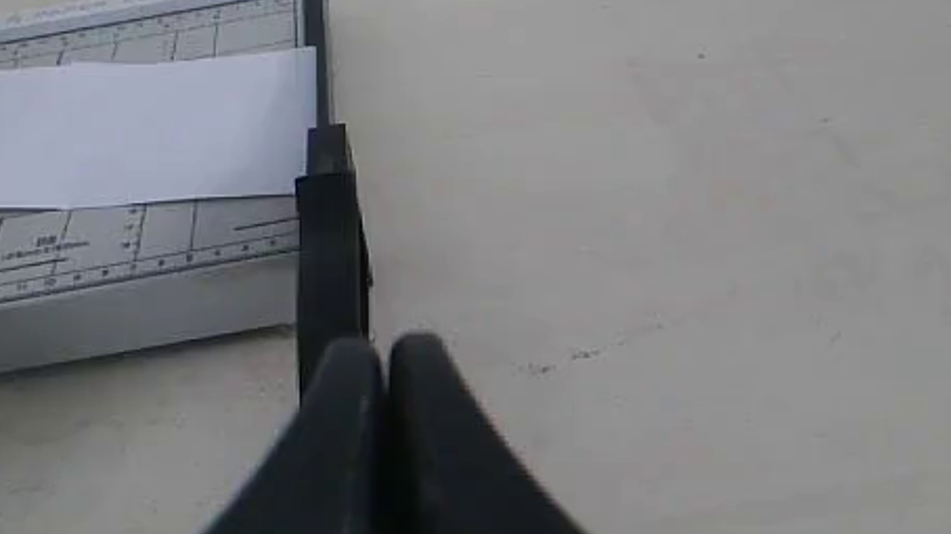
[INFO] the paper at (82, 135) sideways correction: Left by 12.6 cm
[INFO] TCP approach offset of the paper at (82, 135): 31.2 cm
